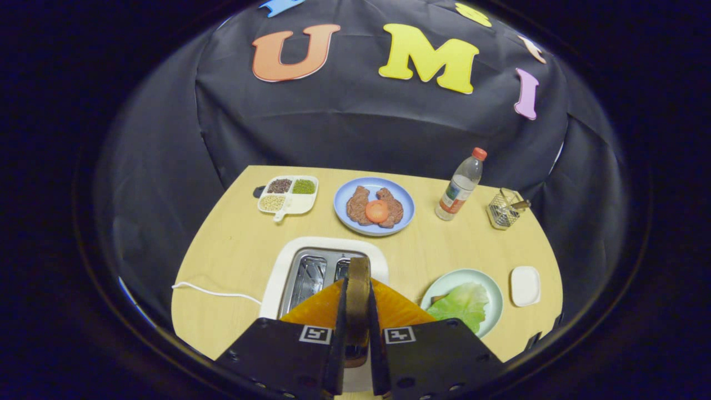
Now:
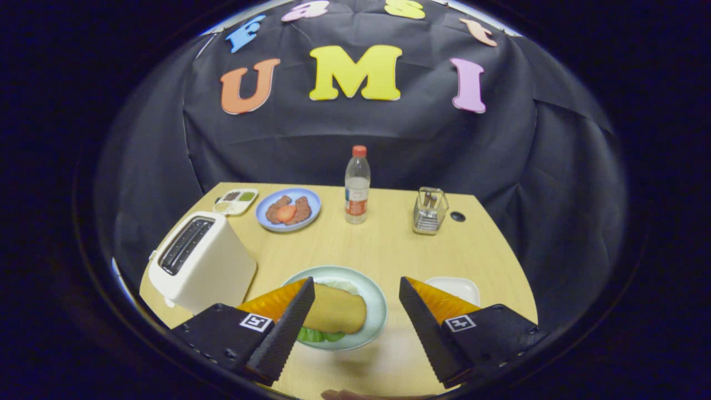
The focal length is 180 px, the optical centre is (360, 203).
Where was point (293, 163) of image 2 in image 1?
[350, 144]
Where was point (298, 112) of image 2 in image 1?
[361, 87]
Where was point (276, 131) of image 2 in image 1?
[332, 105]
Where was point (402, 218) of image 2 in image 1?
[480, 214]
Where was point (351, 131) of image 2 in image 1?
[421, 117]
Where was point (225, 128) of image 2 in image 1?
[256, 97]
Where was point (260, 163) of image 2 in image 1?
[305, 143]
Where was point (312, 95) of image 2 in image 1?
[382, 71]
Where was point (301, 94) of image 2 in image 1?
[368, 68]
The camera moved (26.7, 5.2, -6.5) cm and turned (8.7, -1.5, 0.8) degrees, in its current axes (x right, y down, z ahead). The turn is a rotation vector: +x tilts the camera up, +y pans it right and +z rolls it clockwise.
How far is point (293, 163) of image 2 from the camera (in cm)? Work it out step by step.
Match in image 1: (350, 144)
Lens distortion: too large to triangulate
Depth ≈ 72.1 cm
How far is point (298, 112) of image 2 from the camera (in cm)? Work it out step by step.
Match in image 1: (361, 87)
Lens distortion: too large to triangulate
Depth ≈ 59.5 cm
